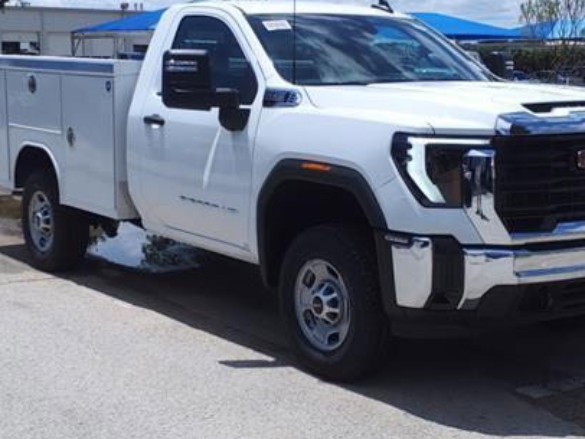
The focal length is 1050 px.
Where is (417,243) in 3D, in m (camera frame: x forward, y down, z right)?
(5.06, 0.12, 0.60)

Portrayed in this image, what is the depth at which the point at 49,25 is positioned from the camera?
7774 cm

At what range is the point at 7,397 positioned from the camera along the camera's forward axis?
5617 mm

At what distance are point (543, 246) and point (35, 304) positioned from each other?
405cm

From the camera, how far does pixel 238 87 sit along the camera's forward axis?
6.50 m

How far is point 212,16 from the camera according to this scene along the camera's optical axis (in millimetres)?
6912

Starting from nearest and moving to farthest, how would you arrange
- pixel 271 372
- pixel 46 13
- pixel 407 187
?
1. pixel 407 187
2. pixel 271 372
3. pixel 46 13

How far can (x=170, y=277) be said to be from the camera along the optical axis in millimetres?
8747

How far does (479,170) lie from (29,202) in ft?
16.4

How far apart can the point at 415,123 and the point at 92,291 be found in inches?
151

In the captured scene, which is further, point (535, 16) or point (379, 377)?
point (535, 16)

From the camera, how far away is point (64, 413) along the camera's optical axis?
211 inches

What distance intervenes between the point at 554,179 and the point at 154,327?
3.09m

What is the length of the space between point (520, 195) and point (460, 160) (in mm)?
350

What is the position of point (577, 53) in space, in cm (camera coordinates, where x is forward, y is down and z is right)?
(1751, -280, 481)

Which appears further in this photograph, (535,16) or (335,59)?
(535,16)

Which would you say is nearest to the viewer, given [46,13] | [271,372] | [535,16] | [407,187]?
[407,187]

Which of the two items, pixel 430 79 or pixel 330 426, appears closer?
pixel 330 426

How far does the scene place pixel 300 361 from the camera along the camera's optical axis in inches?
238

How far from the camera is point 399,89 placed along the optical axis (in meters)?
5.93

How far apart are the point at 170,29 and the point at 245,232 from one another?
1.79m

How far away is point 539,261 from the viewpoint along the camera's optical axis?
5070 millimetres

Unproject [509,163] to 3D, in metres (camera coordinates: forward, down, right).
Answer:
(5.00, -0.27, 1.04)
